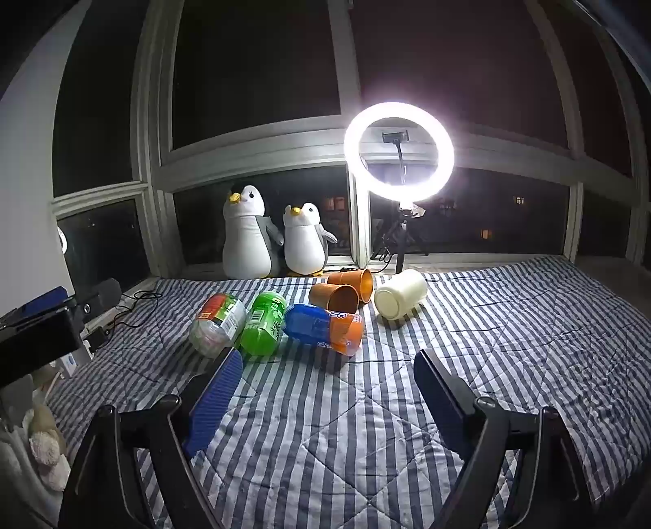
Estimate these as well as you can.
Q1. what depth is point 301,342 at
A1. 41.1cm

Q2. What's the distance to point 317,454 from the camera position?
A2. 23.2cm

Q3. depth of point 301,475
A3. 20.6cm

